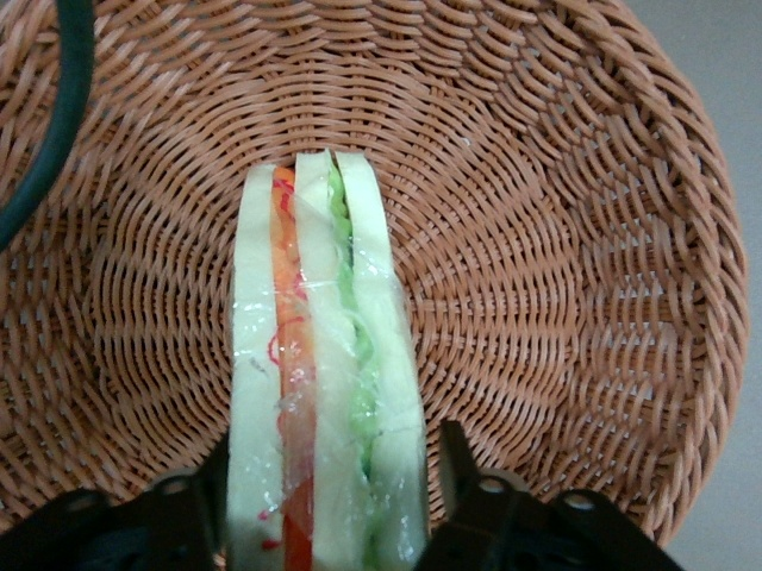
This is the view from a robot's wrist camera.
Quick sanity check: is the sandwich @ (323, 358) closer than 2.1 cm to the end effector tips? (yes/no)
Answer:
no
